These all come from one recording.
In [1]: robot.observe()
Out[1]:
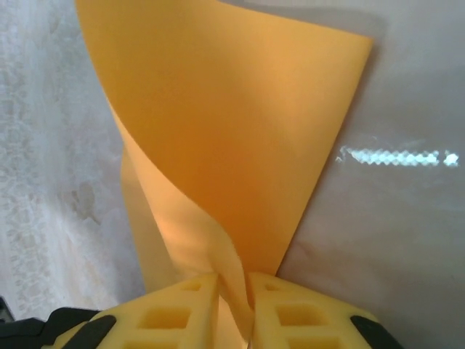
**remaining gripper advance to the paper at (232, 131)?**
0.5 inches from the fingertips.

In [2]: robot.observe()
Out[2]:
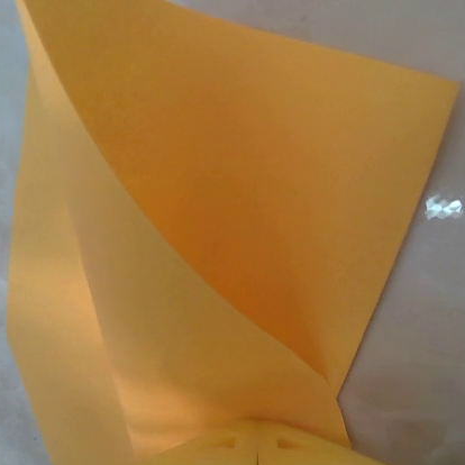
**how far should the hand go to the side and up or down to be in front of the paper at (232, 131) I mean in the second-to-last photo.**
Move the gripper 0.0 inches left and 1.9 inches up.

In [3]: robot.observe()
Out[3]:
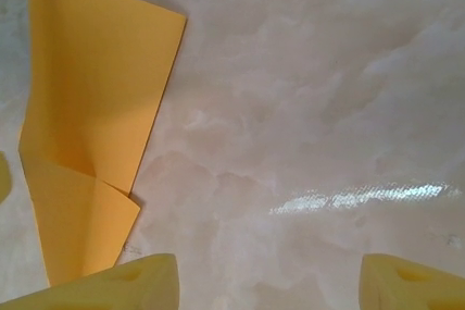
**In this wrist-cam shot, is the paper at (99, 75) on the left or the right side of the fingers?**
That's left.

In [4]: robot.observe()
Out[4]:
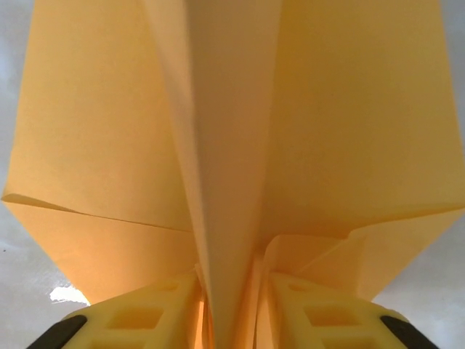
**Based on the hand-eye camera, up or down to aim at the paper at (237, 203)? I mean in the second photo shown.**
The gripper should go up.

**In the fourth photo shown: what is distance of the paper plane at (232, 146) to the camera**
3.2 inches, roughly.

